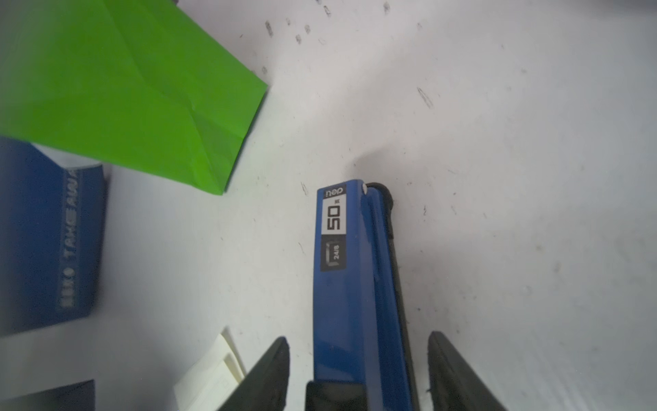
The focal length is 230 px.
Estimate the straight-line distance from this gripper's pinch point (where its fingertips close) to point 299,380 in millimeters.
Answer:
74

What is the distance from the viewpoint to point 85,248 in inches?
10.16

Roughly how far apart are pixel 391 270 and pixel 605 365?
0.299 feet

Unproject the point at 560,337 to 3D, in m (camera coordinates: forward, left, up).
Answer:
(0.100, -0.096, -0.051)

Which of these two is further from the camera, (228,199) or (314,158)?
(228,199)

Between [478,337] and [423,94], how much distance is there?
132mm

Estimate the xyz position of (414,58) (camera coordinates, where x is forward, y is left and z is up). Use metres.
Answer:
(0.153, -0.049, 0.096)

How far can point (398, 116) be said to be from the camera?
0.150m

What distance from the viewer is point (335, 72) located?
178 millimetres

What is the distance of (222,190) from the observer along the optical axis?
200 mm

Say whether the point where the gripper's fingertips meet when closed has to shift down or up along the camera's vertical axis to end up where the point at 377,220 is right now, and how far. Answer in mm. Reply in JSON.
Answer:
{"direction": "up", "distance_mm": 47}

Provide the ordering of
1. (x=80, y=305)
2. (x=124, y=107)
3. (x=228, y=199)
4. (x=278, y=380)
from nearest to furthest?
(x=278, y=380), (x=124, y=107), (x=228, y=199), (x=80, y=305)

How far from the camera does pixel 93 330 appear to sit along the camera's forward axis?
246 mm

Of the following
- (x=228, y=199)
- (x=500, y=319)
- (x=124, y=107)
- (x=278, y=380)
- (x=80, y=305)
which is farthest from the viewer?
(x=80, y=305)

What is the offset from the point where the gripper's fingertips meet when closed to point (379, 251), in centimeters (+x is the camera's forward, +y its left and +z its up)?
(2.1, -1.5, 3.3)

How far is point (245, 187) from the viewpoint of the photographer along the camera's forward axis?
0.638 ft

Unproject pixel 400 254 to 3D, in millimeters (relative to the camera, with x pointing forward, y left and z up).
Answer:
(132, -35, -22)

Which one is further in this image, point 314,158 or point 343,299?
point 314,158

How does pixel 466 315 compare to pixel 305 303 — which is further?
pixel 305 303

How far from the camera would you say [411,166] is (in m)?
0.140

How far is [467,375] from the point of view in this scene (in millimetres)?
71

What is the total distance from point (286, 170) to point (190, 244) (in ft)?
0.382

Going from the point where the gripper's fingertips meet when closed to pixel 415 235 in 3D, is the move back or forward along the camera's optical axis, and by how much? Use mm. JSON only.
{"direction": "forward", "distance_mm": 37}

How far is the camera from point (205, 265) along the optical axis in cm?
19.7

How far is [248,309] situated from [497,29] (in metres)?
0.235

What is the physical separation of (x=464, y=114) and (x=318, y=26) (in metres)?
0.143

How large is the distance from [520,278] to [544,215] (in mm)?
30
